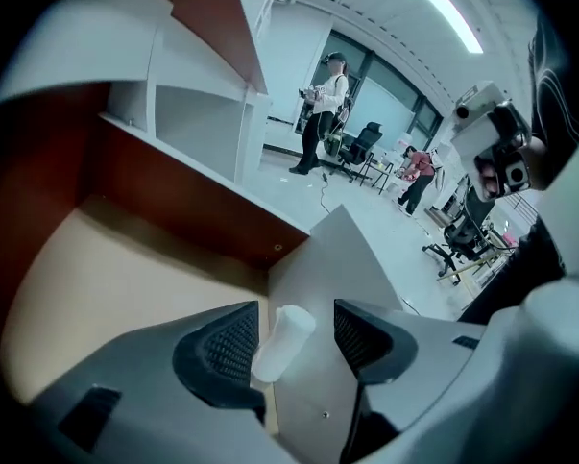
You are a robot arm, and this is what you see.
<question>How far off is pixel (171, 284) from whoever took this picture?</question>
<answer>0.14 m.</answer>
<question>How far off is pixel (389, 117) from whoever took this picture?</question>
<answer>2.44 m.</answer>
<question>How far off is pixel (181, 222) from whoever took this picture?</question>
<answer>0.15 m.</answer>
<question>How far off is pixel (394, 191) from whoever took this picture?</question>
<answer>3.07 m.</answer>
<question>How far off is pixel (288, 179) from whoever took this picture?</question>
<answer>1.77 m.</answer>
